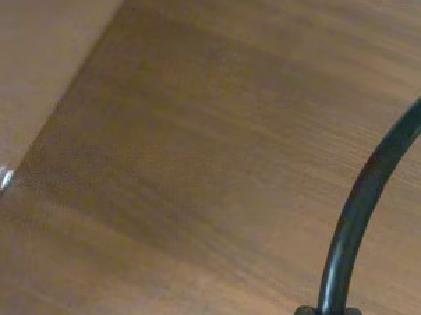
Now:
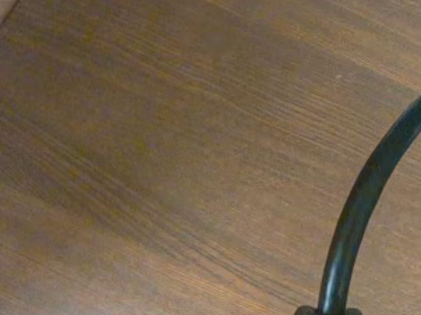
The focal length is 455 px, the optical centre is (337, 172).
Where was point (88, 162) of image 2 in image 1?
[149, 192]
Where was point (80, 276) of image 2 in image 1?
[141, 295]
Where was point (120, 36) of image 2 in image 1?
[176, 80]
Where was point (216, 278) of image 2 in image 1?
[263, 296]
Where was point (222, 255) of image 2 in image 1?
[268, 275]
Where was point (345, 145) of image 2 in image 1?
hidden
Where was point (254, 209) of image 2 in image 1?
[297, 231]
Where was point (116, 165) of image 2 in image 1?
[173, 194]
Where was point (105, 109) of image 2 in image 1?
[163, 144]
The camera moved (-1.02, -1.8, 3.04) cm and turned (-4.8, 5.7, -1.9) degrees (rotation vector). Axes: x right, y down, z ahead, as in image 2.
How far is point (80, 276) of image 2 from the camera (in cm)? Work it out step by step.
Same point in image 1: (141, 295)
Lens distortion: small
Without the rotation = (141, 295) rotated by (4.8, -5.7, 1.9) degrees = (86, 252)
Parallax in y = 252 - 276 = -24 px
Pixels from centre = 252 - 172 = 80 px
Depth = (focal length * move down - pixels from centre * move ahead) / parallax = (455 * (-1.8) - 80 * 3.04) / (-24) = (-819 - 243.2) / (-24) = -1062.2 / (-24) = 44.3 cm
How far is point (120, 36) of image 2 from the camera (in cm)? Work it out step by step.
Same point in image 1: (176, 80)
Lens distortion: small
Without the rotation = (176, 80) rotated by (4.8, -5.7, 1.9) degrees = (123, 28)
Parallax in y = 28 - 36 = -8 px, too small to triangulate
Estimated depth ≈ 51.3 cm
